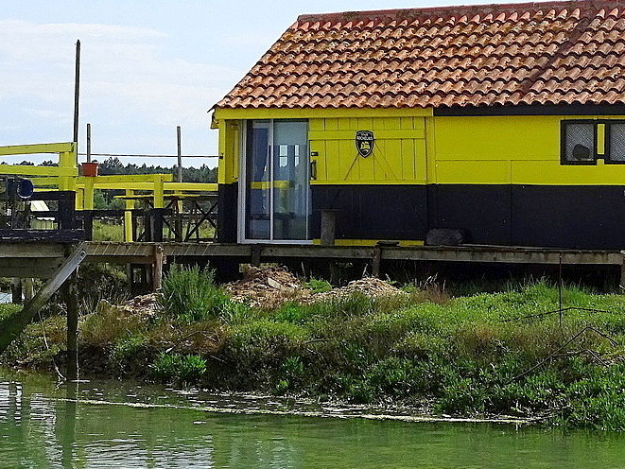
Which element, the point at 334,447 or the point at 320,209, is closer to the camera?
the point at 334,447

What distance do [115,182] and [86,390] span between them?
8.15 meters

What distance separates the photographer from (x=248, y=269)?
2570 cm

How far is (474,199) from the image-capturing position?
2567 centimetres

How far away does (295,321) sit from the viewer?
72.6 feet

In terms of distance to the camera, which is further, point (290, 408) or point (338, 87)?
point (338, 87)

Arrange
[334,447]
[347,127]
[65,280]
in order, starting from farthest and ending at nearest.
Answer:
[347,127] → [65,280] → [334,447]

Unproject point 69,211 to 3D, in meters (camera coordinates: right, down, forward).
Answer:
(-3.54, -0.34, 21.90)

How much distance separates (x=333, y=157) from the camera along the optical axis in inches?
1043

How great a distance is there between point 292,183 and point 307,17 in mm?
4089

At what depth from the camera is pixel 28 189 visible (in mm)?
25297

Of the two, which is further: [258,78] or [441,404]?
[258,78]

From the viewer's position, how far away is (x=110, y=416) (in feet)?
61.8

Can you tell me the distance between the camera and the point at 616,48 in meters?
26.0

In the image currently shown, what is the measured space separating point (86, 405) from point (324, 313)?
4.02 metres

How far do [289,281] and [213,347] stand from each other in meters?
3.75

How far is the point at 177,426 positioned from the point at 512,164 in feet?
31.0

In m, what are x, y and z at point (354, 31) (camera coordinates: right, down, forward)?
(0.77, -3.80, 28.57)

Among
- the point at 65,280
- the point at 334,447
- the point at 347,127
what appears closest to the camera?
the point at 334,447

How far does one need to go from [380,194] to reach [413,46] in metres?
3.11

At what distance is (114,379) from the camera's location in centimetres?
2211

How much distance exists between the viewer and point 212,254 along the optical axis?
26.3 m

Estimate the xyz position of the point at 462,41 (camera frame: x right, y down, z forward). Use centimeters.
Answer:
(269, -347, 2746)
